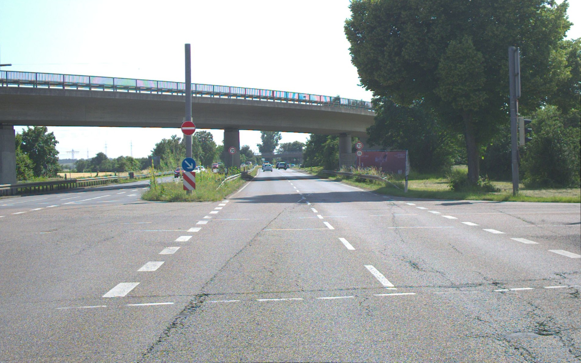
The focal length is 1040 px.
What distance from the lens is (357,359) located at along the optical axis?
319 inches

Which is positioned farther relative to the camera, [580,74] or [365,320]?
[580,74]

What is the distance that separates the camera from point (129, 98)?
76.6m

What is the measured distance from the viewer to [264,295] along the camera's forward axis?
11.9m

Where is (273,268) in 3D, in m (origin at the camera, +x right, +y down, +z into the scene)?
(-0.23, 1.32, 15.25)

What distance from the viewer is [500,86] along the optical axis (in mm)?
52046

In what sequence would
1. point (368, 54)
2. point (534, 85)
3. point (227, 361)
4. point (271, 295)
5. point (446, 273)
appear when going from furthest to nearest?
1. point (368, 54)
2. point (534, 85)
3. point (446, 273)
4. point (271, 295)
5. point (227, 361)

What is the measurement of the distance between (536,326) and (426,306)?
1505 millimetres

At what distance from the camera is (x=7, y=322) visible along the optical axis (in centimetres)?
998

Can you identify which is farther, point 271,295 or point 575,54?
point 575,54

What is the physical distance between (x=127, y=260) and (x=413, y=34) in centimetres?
3705

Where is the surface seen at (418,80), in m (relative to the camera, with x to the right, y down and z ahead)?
(6.82, -5.09, 54.36)

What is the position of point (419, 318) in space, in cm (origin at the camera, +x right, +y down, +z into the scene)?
(129, 137, 1022)

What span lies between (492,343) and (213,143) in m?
34.5

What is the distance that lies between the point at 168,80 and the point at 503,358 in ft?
236

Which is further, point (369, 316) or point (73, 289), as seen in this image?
point (73, 289)

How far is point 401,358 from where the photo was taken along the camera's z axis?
812 centimetres

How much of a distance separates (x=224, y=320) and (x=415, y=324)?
184 cm

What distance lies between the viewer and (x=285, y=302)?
11.4m

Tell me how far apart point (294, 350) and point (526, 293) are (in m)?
4.45

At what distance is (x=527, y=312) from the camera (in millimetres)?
10613

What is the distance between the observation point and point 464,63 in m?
49.5

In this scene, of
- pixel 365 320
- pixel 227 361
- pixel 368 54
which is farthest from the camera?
pixel 368 54
